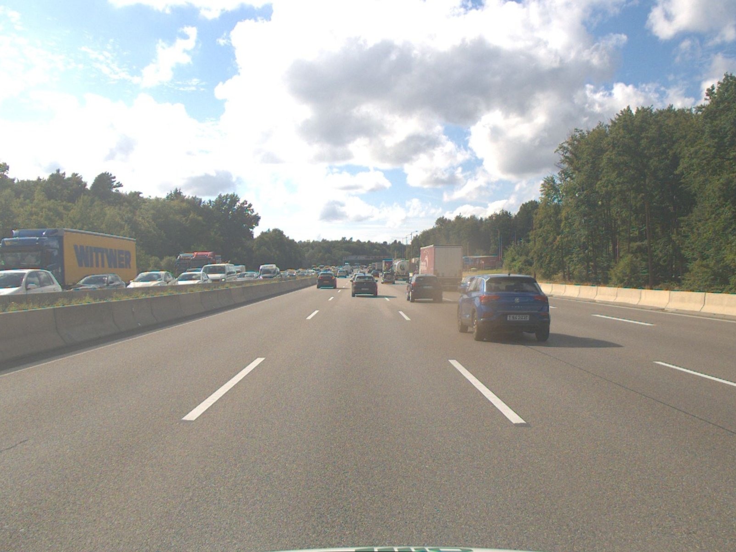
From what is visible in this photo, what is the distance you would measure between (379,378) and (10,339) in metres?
6.80

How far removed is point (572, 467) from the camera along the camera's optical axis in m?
5.96

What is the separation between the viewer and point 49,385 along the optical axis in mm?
10295

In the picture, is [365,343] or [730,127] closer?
[365,343]

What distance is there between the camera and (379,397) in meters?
9.39

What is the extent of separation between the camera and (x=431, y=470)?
585 cm

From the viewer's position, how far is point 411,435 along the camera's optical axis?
282 inches

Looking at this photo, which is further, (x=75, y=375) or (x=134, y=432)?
(x=75, y=375)

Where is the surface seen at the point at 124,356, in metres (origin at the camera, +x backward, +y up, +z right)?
(-13.83, -1.43, -4.52)

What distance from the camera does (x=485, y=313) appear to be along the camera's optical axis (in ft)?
55.4

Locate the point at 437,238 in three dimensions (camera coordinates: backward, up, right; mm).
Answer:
(-64091, 3124, 6031)

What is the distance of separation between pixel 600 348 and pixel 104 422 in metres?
11.0

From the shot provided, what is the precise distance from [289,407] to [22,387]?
4.16 meters

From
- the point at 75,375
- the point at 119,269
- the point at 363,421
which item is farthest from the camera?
the point at 119,269

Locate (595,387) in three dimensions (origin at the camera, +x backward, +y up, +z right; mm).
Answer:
(-10027, -1436, 3086)

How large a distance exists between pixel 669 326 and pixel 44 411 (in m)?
18.9

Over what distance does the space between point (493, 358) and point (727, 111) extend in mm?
54614

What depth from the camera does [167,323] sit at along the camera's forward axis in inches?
910

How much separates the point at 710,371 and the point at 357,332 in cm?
972

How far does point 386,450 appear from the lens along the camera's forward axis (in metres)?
6.47

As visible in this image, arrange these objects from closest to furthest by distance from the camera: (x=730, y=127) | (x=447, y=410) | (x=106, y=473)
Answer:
(x=106, y=473) → (x=447, y=410) → (x=730, y=127)

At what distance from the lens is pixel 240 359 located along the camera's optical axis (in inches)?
529

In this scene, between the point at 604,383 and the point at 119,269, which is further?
the point at 119,269
